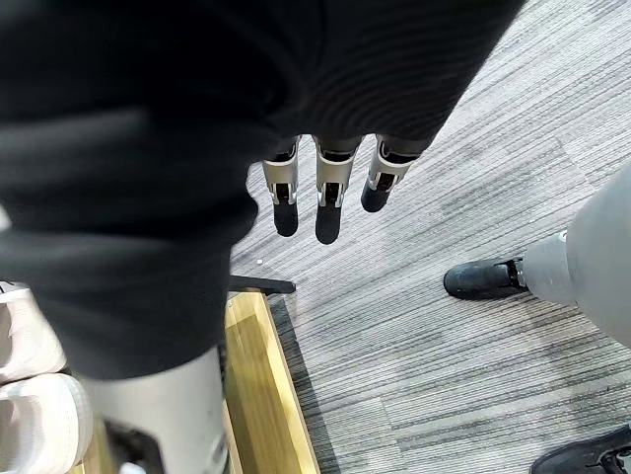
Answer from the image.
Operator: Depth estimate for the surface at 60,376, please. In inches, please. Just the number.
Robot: 11.5
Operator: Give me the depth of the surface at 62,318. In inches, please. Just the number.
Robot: 2.0
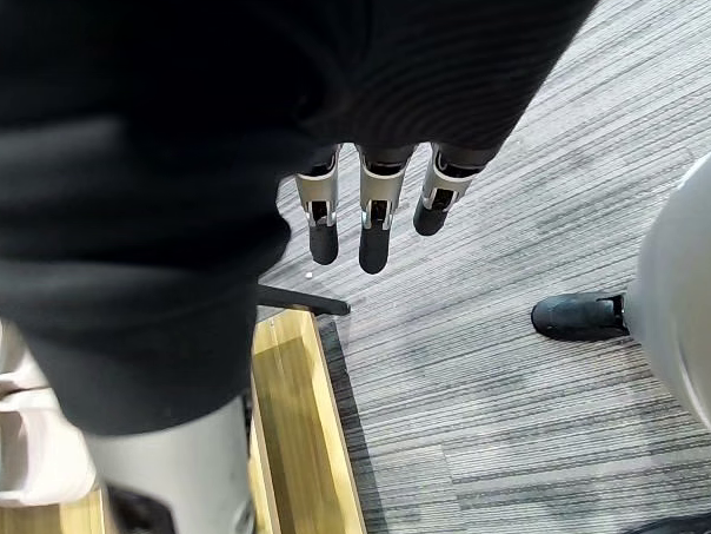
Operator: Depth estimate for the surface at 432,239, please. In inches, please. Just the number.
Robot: 25.7
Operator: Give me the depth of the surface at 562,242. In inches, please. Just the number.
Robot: 21.5
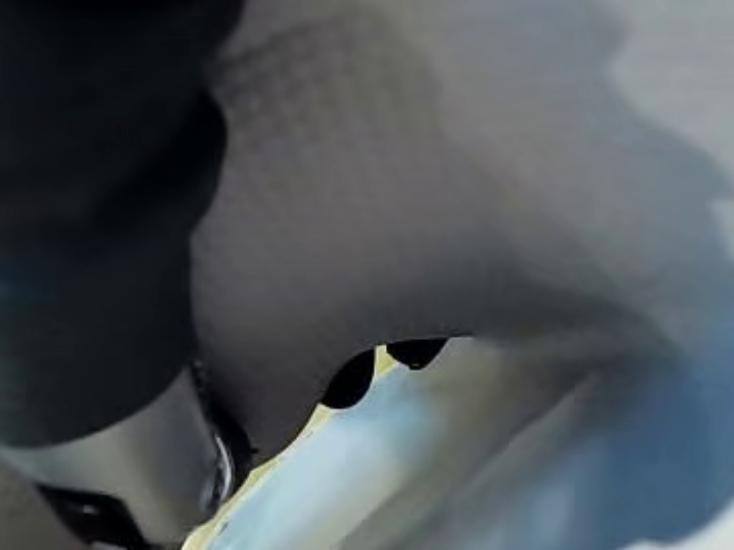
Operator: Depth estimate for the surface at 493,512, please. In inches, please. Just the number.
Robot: 4.6
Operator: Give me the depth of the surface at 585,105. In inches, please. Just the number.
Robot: 2.7
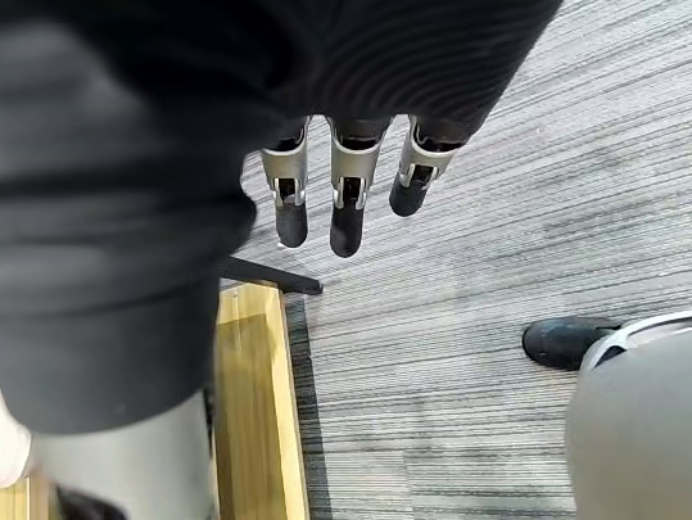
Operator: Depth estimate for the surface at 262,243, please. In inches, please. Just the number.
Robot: 31.4
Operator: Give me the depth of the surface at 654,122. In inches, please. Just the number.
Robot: 20.8
